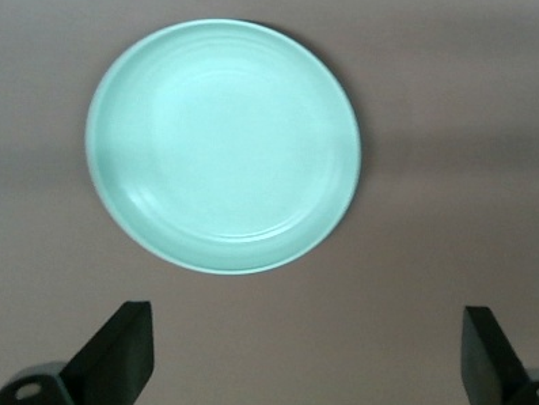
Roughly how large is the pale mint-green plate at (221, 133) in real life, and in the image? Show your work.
Real size ≈ 20.1 cm
Edge pixels: (86, 146), (360, 146)
Size in pixels = 360 − 86 = 274 px
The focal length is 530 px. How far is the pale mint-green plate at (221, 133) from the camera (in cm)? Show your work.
Depth = focal length × real size ÷ size in pixels = 530 × 20.1 ÷ 274 = 38.9 cm
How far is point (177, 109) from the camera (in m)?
0.401
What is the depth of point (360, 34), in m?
0.393
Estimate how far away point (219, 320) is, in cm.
45.7
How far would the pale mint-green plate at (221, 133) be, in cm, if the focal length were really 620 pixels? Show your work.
Depth = focal length × real size ÷ size in pixels = 620 × 20.1 ÷ 274 = 45.5 cm
